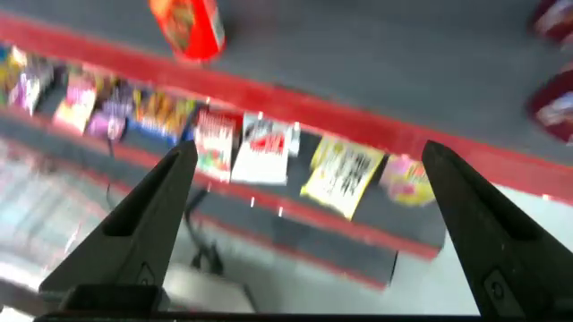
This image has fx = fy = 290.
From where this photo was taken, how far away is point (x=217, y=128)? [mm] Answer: 745 mm
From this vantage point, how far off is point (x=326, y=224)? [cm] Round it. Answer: 71 cm
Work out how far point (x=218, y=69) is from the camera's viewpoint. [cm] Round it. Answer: 33 cm
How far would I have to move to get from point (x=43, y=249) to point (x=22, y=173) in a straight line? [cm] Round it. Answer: 40 cm
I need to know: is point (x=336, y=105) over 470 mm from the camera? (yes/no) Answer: No
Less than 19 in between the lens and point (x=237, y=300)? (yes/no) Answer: No
